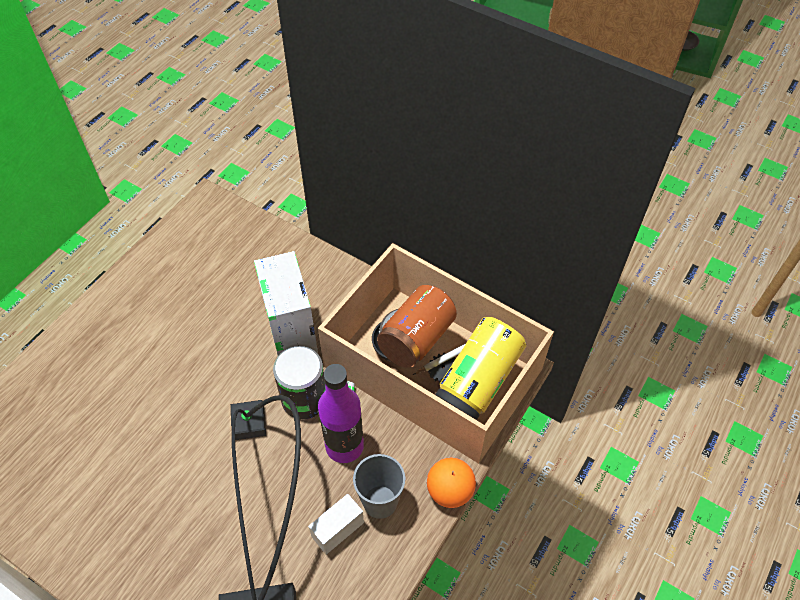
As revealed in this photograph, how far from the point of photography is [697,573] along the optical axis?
1.873 meters

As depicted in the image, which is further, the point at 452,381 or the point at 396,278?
the point at 396,278

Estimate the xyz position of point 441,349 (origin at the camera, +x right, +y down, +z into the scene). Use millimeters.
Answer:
(69, 83, 1342)

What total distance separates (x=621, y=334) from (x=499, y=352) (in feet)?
3.829

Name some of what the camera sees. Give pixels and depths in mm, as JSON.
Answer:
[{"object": "box", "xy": [286, 302], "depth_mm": 1187}, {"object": "jar", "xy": [481, 367], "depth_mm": 1164}]

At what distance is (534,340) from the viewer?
126.2 cm

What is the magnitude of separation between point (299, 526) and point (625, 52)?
1891 millimetres

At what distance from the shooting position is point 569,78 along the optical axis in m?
1.264

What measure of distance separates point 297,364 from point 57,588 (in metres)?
0.456

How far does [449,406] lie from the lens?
1.154m

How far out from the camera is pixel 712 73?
9.212 feet

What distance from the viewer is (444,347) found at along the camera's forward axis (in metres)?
1.344

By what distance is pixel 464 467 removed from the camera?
3.821 feet

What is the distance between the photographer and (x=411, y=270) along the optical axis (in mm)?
1332

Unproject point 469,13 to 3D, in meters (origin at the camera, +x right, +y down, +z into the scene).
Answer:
(0.111, -0.458, 1.282)

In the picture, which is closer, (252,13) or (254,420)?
(254,420)

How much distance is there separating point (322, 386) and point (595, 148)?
599mm

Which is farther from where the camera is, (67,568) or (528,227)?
(528,227)
